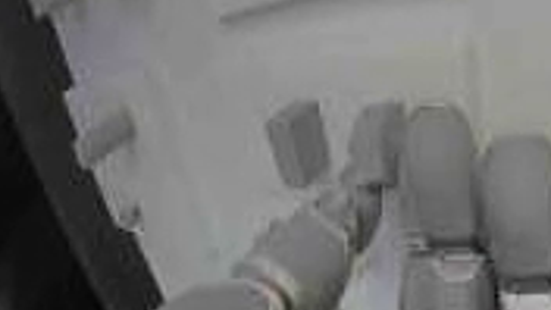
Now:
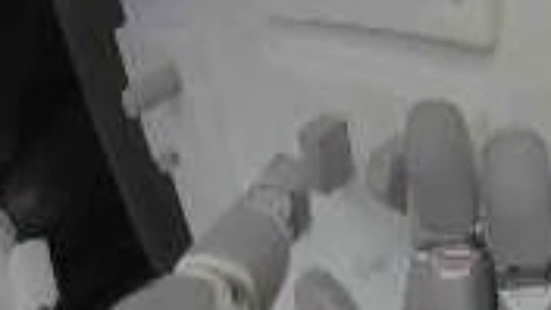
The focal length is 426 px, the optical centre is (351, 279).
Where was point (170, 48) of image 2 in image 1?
[120, 90]
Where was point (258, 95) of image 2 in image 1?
[217, 111]
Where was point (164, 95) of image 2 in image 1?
[116, 141]
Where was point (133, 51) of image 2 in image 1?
[81, 106]
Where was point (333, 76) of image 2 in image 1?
[296, 57]
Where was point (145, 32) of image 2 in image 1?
[92, 84]
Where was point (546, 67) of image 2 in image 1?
out of view
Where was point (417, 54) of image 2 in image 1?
[386, 4]
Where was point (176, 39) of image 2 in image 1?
[126, 75]
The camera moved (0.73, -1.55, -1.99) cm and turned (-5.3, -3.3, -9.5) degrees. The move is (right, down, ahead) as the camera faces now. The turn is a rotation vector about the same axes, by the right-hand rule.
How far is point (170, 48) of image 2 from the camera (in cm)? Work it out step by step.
Same point in image 1: (120, 90)
Lens distortion: too large to triangulate
Depth by eye ≈ 23.5 cm
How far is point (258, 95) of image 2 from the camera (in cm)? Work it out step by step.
Same point in image 1: (217, 111)
Lens distortion: too large to triangulate
Depth by eye ≈ 20.8 cm
